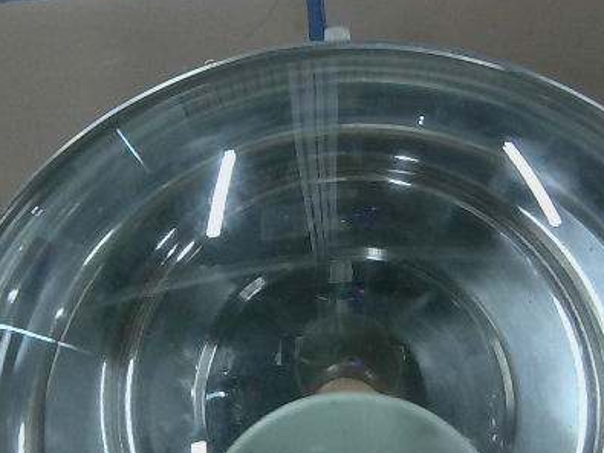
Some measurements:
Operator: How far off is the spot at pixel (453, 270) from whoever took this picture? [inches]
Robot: approx. 9.8 inches
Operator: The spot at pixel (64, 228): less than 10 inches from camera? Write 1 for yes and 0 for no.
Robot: 1
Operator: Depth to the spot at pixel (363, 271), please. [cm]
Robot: approx. 25.4 centimetres
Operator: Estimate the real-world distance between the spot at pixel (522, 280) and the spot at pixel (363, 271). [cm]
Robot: approx. 5.4 centimetres
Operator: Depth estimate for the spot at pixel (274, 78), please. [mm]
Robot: approx. 210 millimetres
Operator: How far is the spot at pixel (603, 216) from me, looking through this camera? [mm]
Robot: approx. 210 millimetres
